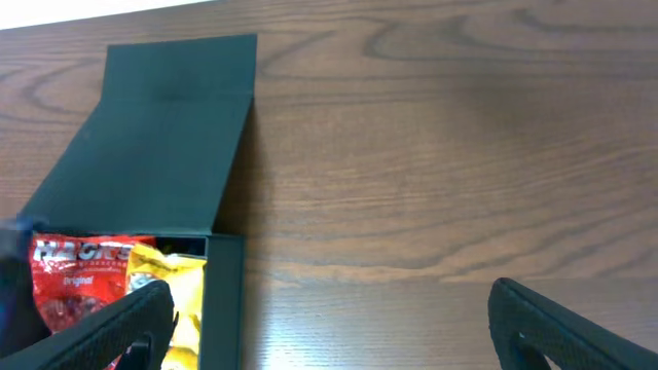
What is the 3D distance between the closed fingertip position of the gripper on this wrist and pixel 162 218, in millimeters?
241

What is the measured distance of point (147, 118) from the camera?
14.91 inches

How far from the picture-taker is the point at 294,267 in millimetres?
348

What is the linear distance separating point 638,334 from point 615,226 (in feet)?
0.31

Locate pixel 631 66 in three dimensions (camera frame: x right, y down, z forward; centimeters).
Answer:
(31.3, -11.9, 33.8)

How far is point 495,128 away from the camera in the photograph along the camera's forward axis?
346 mm

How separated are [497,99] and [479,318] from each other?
0.22m

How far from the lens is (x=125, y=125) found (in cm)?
37.6

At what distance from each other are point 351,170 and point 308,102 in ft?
0.30

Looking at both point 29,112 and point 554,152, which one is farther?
point 29,112

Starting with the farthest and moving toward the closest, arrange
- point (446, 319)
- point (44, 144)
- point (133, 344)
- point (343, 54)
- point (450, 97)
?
1. point (44, 144)
2. point (343, 54)
3. point (450, 97)
4. point (446, 319)
5. point (133, 344)

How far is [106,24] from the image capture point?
1.437ft

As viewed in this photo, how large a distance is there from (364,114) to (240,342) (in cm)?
27.4

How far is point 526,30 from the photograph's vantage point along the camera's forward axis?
360mm

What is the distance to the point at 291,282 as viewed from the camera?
0.35 m

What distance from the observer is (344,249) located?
34.5 centimetres

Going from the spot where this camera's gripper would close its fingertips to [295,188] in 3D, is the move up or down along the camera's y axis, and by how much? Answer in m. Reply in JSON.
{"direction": "up", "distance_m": 0.029}

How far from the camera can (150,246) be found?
12.57 inches

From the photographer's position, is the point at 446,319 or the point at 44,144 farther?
the point at 44,144

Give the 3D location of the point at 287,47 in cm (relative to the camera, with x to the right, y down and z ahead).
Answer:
(-4.6, -16.1, 39.6)

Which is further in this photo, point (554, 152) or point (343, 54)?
point (343, 54)

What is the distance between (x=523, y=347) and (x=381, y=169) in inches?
11.13

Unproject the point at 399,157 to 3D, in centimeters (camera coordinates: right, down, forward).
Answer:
(7.8, -2.7, 35.4)

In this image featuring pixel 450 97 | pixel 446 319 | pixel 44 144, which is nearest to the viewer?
pixel 446 319

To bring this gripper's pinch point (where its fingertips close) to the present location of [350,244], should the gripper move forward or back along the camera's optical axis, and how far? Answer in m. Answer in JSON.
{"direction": "forward", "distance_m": 0.250}

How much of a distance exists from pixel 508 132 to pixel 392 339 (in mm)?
241

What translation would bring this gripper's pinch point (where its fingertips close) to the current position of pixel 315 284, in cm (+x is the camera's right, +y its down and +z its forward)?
(-1.1, 6.9, 24.7)
